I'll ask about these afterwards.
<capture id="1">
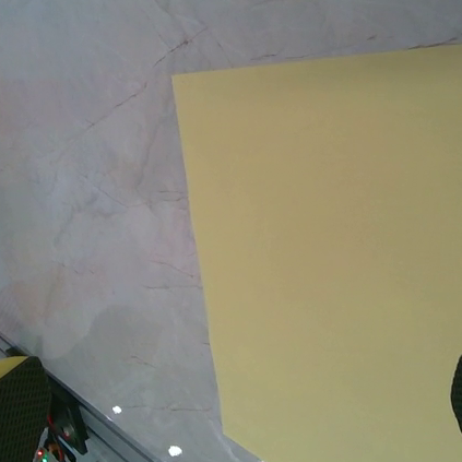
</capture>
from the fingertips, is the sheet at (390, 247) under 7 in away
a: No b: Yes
b

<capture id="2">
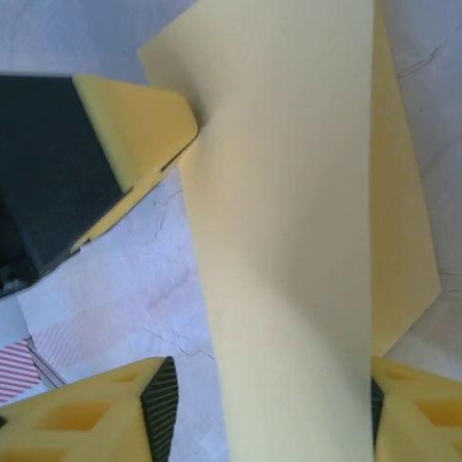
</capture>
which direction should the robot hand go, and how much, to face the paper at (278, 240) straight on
Right: 0.3 in and up: 0.5 in

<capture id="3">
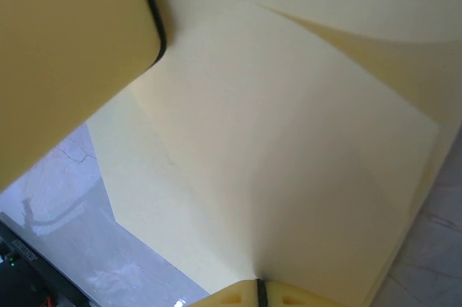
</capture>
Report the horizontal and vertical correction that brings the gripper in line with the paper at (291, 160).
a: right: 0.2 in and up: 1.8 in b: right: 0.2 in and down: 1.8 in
a

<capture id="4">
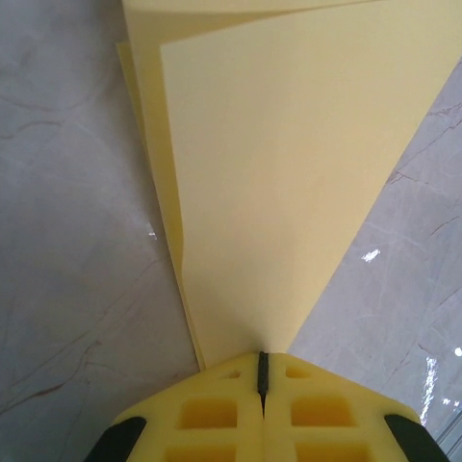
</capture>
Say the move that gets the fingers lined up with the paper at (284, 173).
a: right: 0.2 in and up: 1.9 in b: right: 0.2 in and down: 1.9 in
a

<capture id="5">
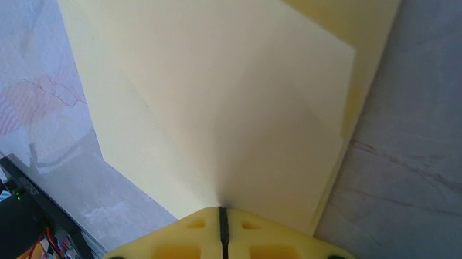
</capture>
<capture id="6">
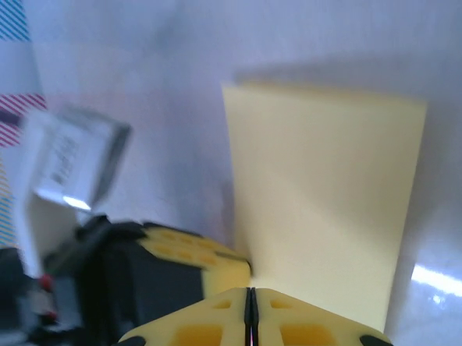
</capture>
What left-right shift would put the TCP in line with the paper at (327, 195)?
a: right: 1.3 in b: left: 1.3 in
a

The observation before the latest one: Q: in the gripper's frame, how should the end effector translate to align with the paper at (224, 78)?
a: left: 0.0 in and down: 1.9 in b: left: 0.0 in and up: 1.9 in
b

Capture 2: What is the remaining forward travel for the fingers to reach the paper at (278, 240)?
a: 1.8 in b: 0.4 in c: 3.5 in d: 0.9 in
a

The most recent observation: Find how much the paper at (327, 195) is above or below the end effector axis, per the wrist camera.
Up: 0.5 in

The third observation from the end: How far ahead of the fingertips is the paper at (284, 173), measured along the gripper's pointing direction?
0.3 in

